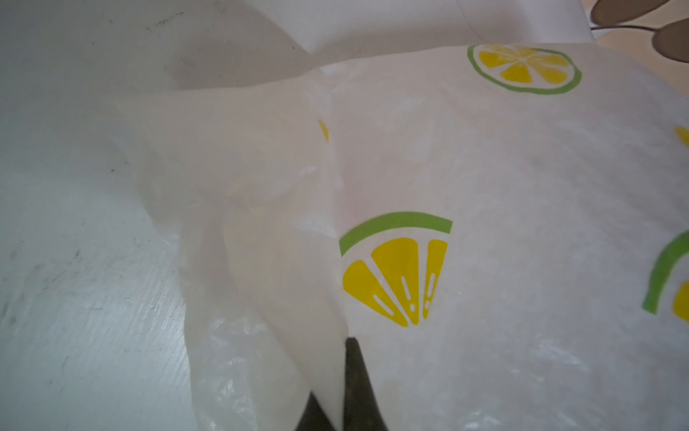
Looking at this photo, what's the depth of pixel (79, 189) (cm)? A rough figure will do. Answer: About 11 cm from the camera.
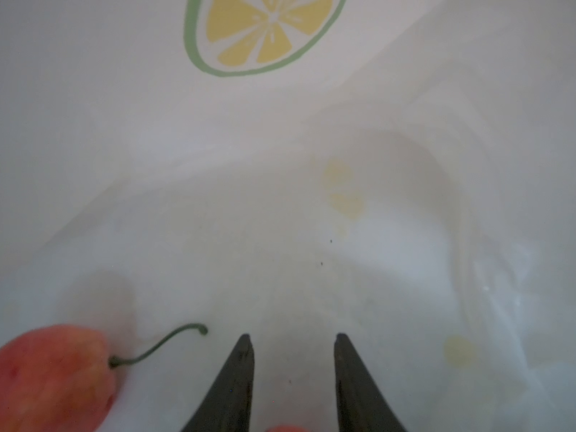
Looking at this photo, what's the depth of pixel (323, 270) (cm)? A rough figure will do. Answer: About 12 cm from the camera.
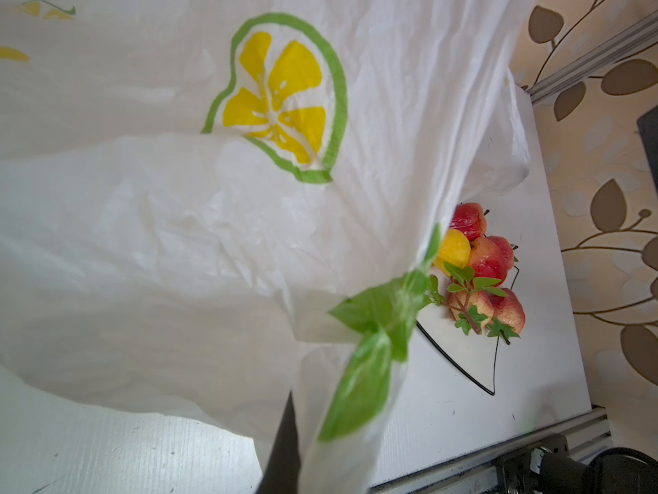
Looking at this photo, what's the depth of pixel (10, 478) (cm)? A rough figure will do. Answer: About 16 cm from the camera.
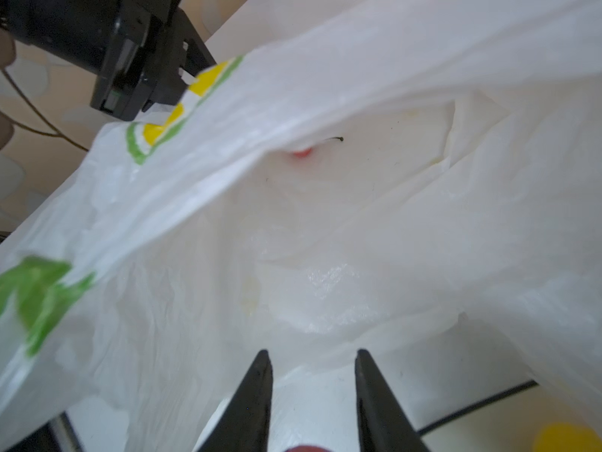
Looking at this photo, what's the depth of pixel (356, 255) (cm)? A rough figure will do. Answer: About 25 cm from the camera.
